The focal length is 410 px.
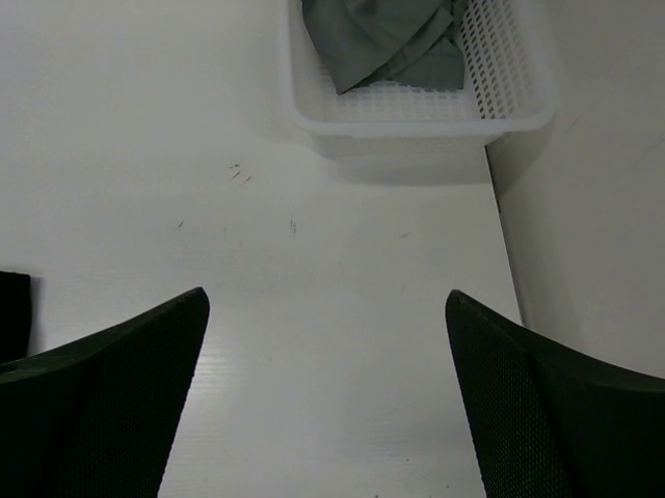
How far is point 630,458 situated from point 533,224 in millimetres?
437

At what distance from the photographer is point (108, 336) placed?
9.7cm

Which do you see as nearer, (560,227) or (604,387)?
(604,387)

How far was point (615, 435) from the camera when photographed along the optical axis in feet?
0.19

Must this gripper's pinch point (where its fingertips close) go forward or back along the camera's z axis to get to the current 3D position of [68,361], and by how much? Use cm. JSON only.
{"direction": "back", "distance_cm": 6.8}

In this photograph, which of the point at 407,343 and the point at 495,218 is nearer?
the point at 407,343

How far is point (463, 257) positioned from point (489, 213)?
65 mm

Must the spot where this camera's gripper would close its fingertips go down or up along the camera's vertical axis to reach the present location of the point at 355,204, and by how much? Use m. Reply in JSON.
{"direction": "up", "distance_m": 0.064}

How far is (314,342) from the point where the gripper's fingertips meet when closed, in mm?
259

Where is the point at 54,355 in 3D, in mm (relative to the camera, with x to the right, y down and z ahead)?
(-61, 23, 86)

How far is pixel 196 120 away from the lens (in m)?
0.47

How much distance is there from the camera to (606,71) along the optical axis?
0.34m

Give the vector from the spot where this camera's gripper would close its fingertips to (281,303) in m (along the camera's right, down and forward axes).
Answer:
(-0.055, 0.038, 0.257)

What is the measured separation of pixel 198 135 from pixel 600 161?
0.41 metres

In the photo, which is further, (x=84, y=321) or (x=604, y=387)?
(x=84, y=321)

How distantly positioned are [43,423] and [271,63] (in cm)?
50.8

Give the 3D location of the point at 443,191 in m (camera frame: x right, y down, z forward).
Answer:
(0.115, -0.062, 0.463)

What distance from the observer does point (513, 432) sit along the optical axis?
0.09 m

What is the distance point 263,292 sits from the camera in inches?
16.09

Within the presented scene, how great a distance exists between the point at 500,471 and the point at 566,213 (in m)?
0.36

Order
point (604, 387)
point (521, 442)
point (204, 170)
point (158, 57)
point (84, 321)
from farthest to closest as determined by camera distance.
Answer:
point (158, 57) → point (204, 170) → point (84, 321) → point (521, 442) → point (604, 387)

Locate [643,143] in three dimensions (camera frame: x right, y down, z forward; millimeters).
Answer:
(232, -79, 309)

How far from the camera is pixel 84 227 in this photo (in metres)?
0.42

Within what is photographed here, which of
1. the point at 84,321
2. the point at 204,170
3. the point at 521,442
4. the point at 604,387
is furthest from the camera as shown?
the point at 204,170

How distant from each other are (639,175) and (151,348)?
359 millimetres

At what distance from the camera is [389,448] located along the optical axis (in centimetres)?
36.9

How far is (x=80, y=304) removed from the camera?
0.39m
